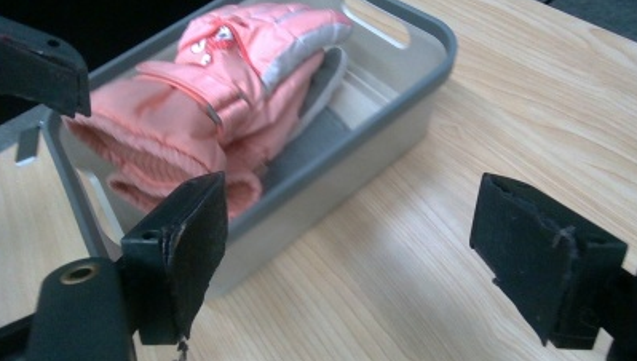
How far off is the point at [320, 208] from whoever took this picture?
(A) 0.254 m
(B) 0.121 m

(A)

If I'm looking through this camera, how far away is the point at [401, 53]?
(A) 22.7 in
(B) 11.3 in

(B)

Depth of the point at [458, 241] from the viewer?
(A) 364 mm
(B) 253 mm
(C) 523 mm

(B)

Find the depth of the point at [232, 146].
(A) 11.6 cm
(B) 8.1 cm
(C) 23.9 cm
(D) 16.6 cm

(C)

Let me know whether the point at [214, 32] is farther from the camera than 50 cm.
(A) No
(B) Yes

(A)

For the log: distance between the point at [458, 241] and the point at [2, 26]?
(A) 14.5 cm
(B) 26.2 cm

(B)

